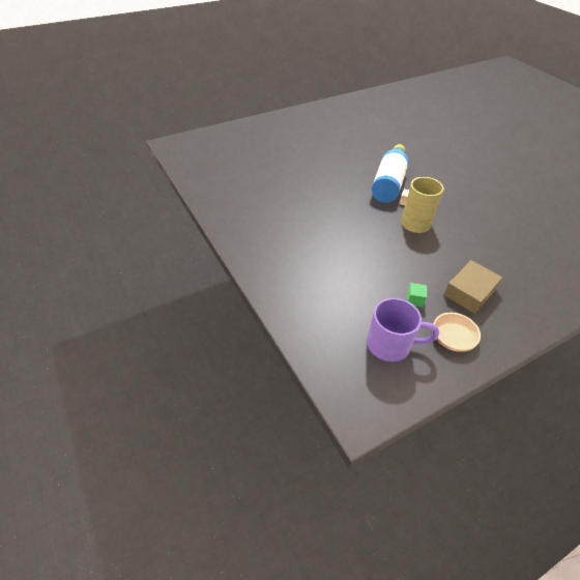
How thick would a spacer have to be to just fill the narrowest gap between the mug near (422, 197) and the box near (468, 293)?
About 135 mm.
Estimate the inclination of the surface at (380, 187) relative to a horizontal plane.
About 90 deg.
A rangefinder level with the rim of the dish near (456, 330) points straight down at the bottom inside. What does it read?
About 13 mm.
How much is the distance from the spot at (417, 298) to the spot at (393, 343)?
About 145 mm.
